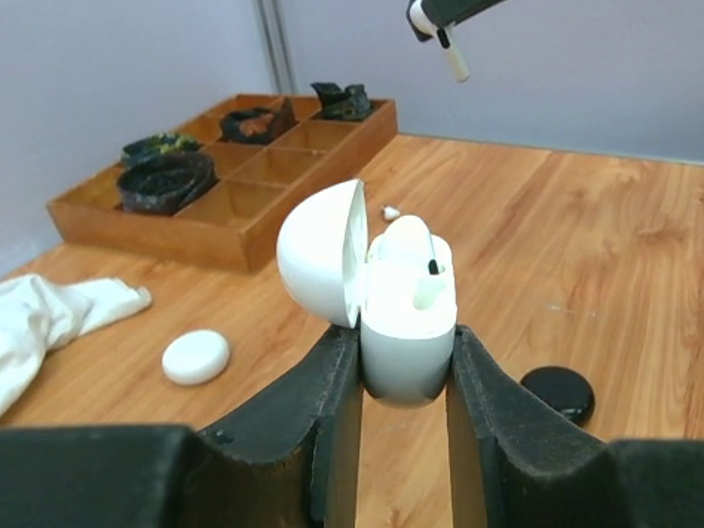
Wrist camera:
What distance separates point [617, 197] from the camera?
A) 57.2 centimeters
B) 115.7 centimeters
A) 57.2 centimeters
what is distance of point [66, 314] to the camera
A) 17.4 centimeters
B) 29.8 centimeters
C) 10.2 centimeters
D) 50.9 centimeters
D) 50.9 centimeters
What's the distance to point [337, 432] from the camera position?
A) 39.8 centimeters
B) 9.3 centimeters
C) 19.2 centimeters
B) 9.3 centimeters
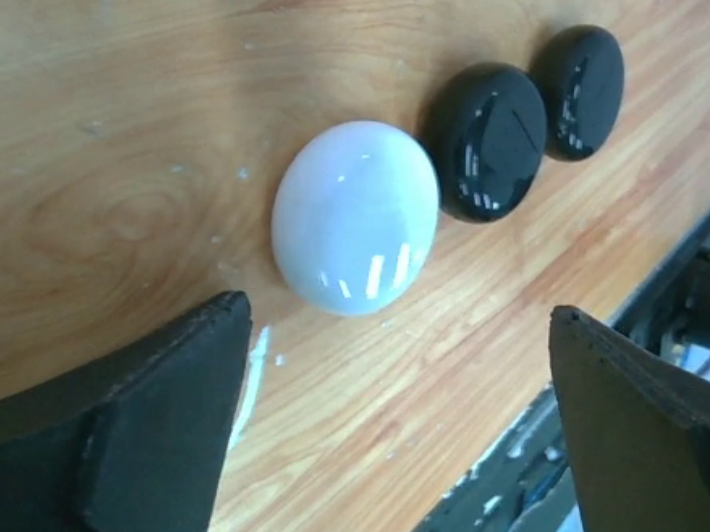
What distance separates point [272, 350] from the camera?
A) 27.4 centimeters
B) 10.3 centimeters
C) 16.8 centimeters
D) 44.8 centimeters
C) 16.8 centimeters
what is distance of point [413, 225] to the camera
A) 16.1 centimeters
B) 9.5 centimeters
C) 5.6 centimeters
A) 16.1 centimeters
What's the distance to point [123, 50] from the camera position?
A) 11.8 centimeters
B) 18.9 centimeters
A) 11.8 centimeters
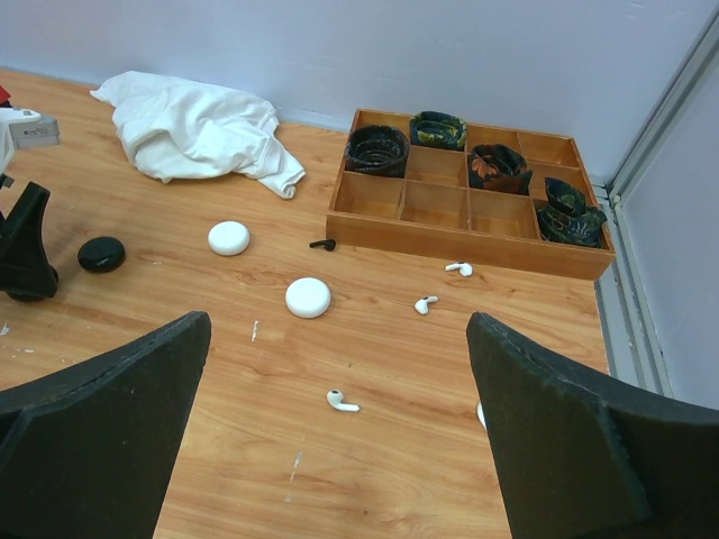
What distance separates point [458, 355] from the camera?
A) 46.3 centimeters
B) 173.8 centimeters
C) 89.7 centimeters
A) 46.3 centimeters
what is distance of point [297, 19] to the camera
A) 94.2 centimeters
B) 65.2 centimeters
B) 65.2 centimeters
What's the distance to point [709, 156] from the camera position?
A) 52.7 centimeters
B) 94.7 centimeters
A) 52.7 centimeters
